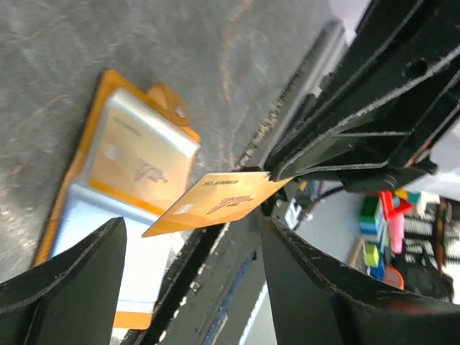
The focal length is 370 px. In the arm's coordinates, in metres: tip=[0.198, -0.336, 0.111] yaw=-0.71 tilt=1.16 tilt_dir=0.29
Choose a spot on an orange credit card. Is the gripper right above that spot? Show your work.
Orange credit card: at (225, 195)
Where the gripper would land: (64, 211)
Gap right in the picture ≈ 0.033 m
Gap up in the picture ≈ 0.010 m
Picture right, in the arm's axes = (cos(yaw), sin(yaw)) = (cos(-0.71), sin(-0.71)) = (0.758, -0.652)
Picture up, in the arm's axes = (-sin(yaw), cos(yaw)) = (0.652, 0.758)
Move = gap right * picture right + gap up * picture up = 0.033 * (0.758, -0.652) + 0.010 * (0.652, 0.758) = (0.032, -0.014) m
Goal = tip + move = (0.198, -0.336) + (0.032, -0.014) = (0.230, -0.350) m
Distance to move = sqrt(0.032^2 + (-0.014)^2) = 0.035 m
Lined up (within 0.02 m)? 0.035 >= 0.02, so no
